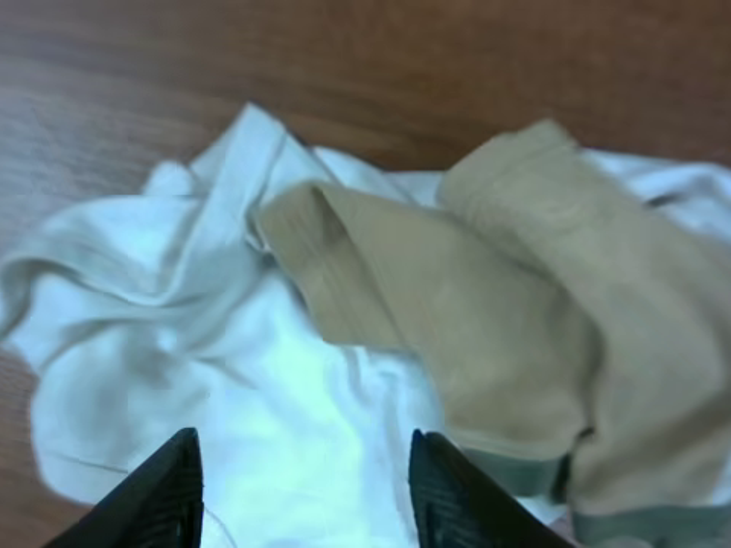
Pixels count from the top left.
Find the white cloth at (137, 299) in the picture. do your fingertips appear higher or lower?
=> Lower
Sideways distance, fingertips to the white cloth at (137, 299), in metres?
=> Left by 0.057 metres
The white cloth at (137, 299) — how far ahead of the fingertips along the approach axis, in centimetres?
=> 6.5 centimetres
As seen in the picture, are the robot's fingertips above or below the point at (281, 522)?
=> Above
